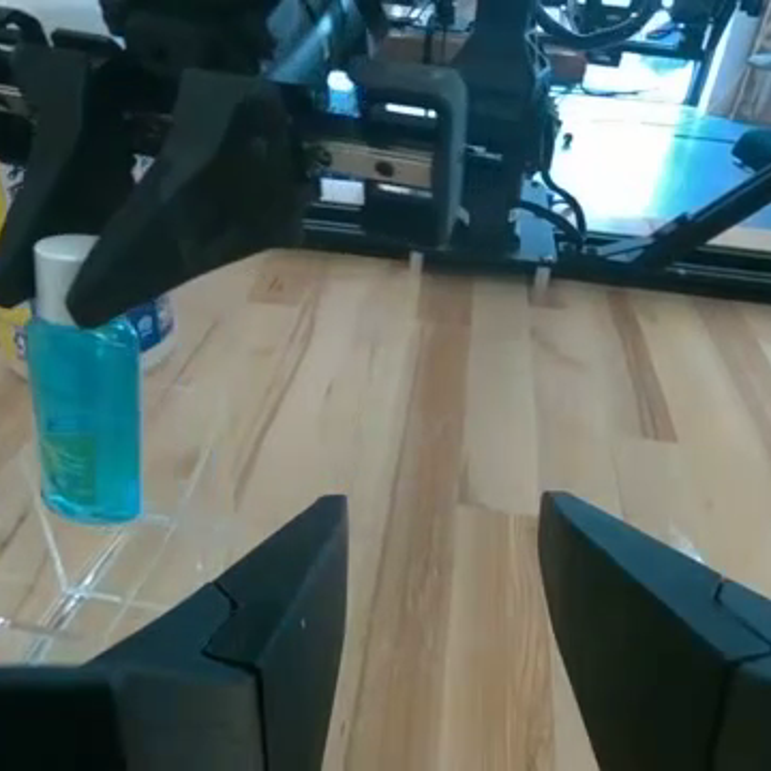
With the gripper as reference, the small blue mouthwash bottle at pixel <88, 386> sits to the left.
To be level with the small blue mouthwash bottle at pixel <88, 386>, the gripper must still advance 9.2 cm.
